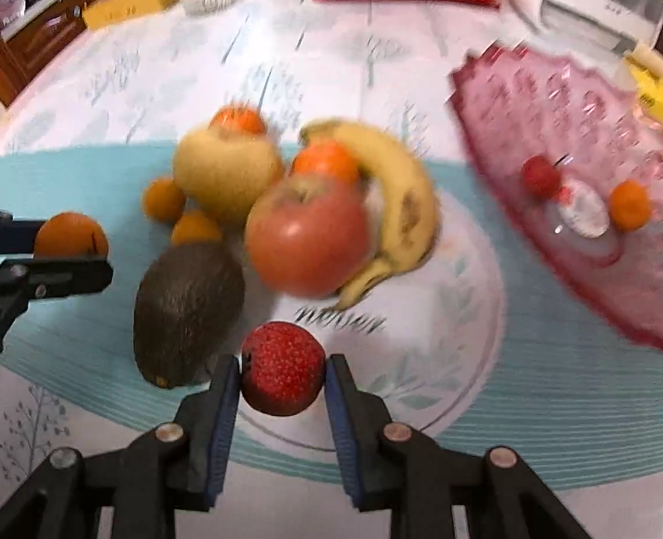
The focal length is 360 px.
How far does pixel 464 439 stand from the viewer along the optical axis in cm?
17.5

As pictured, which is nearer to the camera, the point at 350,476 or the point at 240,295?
the point at 350,476

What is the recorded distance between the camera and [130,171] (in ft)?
0.87

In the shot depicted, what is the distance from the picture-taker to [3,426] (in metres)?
0.16

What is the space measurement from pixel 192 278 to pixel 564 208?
0.27m

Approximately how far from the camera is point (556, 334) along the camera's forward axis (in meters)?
0.20

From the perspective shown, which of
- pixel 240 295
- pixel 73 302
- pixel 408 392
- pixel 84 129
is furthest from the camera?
pixel 84 129

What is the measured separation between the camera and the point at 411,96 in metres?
0.30

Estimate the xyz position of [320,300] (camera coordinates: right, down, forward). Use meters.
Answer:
(-0.007, 0.018, 0.213)

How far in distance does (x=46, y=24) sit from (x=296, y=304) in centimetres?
162.6

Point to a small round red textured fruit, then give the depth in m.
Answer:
(282, 376), 0.110 m

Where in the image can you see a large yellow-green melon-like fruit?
[227,172]

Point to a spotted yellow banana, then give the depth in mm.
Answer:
(395, 172), 219 mm

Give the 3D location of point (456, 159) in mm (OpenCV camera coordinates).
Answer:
(102, -87, 265)

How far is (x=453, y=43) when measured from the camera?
35.6 cm

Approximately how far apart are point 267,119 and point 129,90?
7.72 inches

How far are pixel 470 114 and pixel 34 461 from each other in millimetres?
374

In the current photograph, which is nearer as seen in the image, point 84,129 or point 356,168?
point 356,168

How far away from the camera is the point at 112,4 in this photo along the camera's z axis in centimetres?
42.0

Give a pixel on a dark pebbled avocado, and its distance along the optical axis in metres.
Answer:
(185, 304), 0.155 metres

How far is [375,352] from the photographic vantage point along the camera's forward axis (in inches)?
7.83

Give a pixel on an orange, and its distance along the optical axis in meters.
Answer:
[326, 164], 0.215 meters
